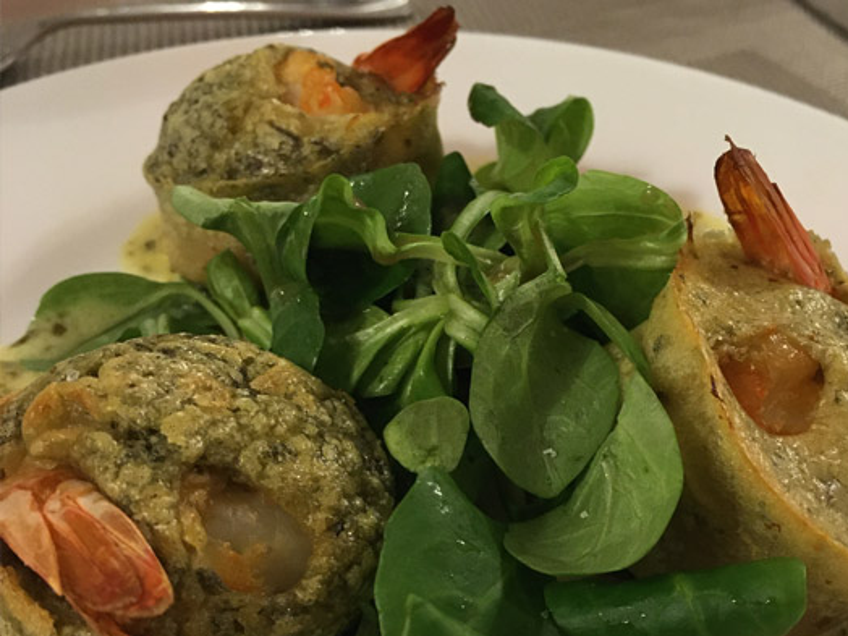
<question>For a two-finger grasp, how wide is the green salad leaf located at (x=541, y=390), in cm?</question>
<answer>2.4 centimeters</answer>
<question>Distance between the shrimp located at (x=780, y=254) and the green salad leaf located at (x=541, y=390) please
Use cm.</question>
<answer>4.6 centimeters</answer>
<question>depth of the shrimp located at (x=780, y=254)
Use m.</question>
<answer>0.246 meters</answer>
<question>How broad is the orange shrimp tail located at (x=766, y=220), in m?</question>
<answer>0.010 meters</answer>
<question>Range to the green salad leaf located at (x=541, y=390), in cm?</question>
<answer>24.1 centimeters</answer>
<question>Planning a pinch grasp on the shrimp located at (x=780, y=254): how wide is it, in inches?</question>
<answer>0.8 inches</answer>
